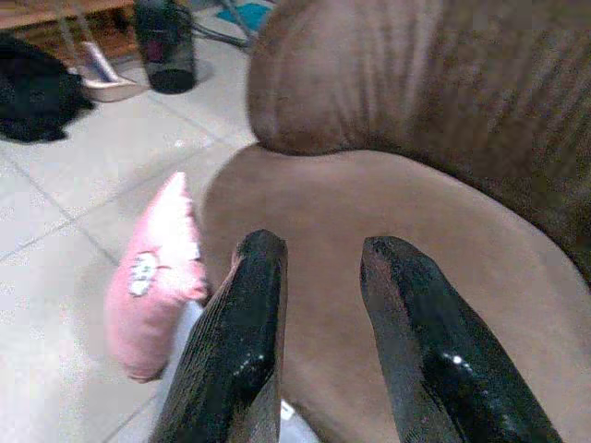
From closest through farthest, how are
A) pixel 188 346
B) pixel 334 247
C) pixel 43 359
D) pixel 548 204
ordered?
pixel 188 346, pixel 334 247, pixel 548 204, pixel 43 359

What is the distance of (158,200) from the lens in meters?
0.673

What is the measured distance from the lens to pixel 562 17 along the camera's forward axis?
0.574 meters

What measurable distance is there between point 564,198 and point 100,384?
926 millimetres

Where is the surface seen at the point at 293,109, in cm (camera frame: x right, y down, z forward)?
(-0.7, -19.2, 65.2)

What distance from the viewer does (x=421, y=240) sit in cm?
56.1

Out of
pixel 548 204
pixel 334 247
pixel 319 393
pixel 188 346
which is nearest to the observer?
pixel 188 346

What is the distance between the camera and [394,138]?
2.453 ft

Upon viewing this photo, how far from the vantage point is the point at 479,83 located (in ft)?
2.095

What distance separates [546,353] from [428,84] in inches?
18.48

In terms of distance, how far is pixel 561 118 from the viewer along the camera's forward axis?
58.7cm

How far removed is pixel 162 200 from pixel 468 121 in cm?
56.8

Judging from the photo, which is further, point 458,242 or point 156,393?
point 156,393

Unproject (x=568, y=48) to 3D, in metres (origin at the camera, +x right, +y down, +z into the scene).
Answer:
(0.418, -0.263, 0.573)

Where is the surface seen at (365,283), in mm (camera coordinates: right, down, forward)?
(19, 18, 106)

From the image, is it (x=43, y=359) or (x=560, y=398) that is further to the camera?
(x=43, y=359)

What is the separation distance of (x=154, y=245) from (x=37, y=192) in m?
0.709

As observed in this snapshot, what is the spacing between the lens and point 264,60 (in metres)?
0.626

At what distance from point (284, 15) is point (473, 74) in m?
0.337

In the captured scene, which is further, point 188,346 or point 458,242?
point 458,242

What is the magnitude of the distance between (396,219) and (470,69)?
300mm

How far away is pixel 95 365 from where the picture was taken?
772 mm

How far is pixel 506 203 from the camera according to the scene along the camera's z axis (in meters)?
0.683
